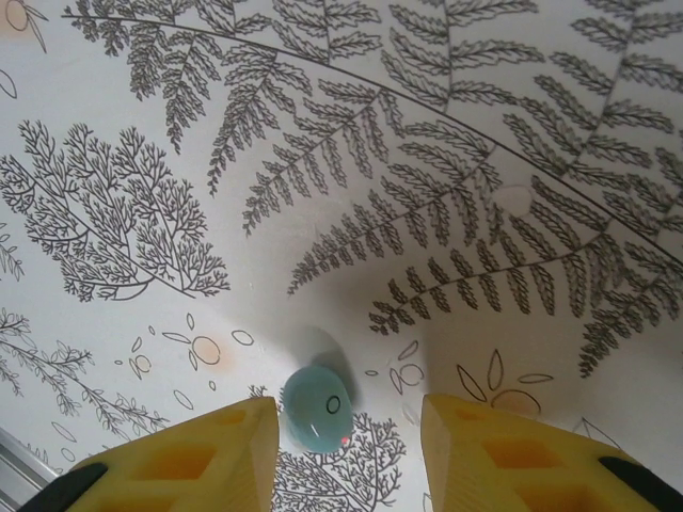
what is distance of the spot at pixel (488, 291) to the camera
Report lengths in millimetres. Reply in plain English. The camera depth at the spot at pixel (488, 291) is 88 millimeters.
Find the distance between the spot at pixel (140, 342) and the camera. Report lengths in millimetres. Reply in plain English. The camera sees the spot at pixel (140, 342) at a depth of 125 millimeters.
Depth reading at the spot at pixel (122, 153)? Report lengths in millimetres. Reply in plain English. In this image, the depth of the spot at pixel (122, 153) is roughly 104 millimeters.
